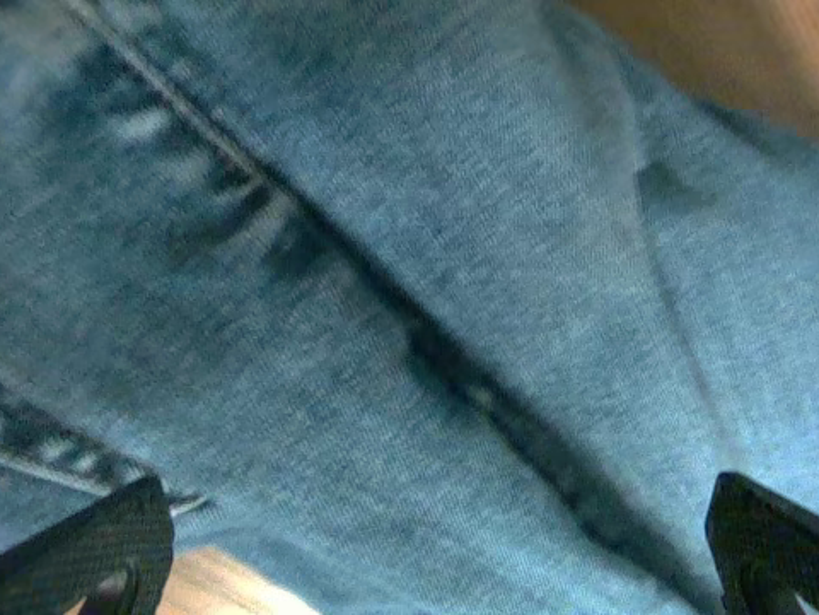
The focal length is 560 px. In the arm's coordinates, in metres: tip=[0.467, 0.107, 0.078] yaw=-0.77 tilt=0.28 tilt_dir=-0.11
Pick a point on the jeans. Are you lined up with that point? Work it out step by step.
Jeans: at (348, 257)
Going straight down, the gripper lands at: (385, 352)
Offset right in the image ≈ -0.009 m
Offset up in the image ≈ 0.028 m
Image right, in the arm's axes = (cos(yaw), sin(yaw)) = (cos(-0.77), sin(-0.77)) = (0.718, -0.696)
Image up, in the arm's axes = (-sin(yaw), cos(yaw)) = (0.696, 0.718)
Move = offset right × image right + offset up × image up = -0.009 × (0.718, -0.696) + 0.028 × (0.696, 0.718) = (0.013, 0.026) m
New position = tip + move = (0.467, 0.107) + (0.013, 0.026) = (0.480, 0.133) m
Distance to move = √(0.013² + 0.026²) = 0.029 m
Lined up (within 0.02 m)? 0.029 ≥ 0.02, so no
